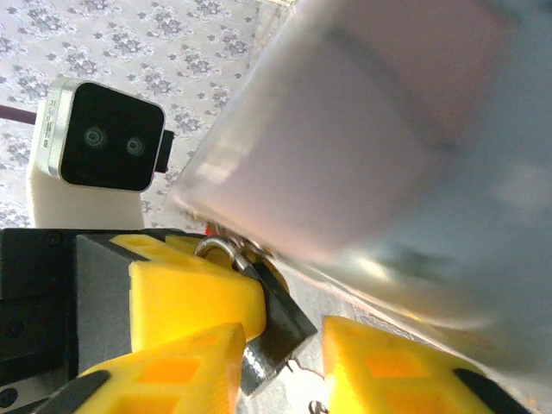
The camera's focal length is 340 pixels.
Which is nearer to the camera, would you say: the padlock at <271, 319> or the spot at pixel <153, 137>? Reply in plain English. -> I'd say the padlock at <271, 319>.
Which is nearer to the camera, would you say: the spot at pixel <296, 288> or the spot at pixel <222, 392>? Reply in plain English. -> I'd say the spot at pixel <222, 392>.
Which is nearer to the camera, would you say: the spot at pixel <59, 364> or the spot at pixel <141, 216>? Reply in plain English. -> I'd say the spot at pixel <59, 364>.
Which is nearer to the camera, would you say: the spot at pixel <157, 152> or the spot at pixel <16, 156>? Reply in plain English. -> I'd say the spot at pixel <157, 152>.
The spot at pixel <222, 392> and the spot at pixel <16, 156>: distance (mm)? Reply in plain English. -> The distance is about 677 mm.
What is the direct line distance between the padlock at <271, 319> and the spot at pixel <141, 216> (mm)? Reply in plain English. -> Close to 99 mm.
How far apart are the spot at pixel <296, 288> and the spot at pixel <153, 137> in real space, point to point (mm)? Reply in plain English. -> I'd say 179 mm.
